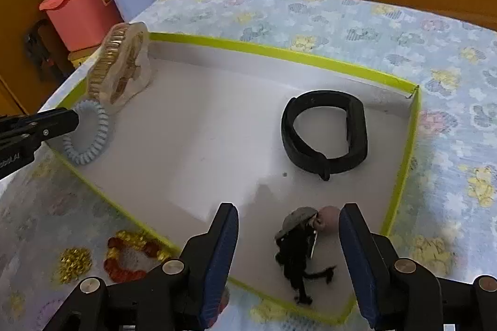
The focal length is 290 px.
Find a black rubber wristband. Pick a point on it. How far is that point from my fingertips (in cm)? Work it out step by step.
Where the fingertips would meet: at (288, 219), depth ≈ 12.9 cm
Black rubber wristband: at (310, 160), depth ≈ 17.0 cm
Ahead = object depth - fingertip depth = 17.0 - 12.9 = 4.1 cm
Right of the fingertips ≈ 1.3 cm
Down from the fingertips ≈ -2.4 cm
Total distance = √(ahead² + right² + down²) = √(4.1² + 1.3² + (-2.4)²) = 4.9 cm
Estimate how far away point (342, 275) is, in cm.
13.7
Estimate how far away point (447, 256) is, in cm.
13.6
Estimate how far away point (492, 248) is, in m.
0.13
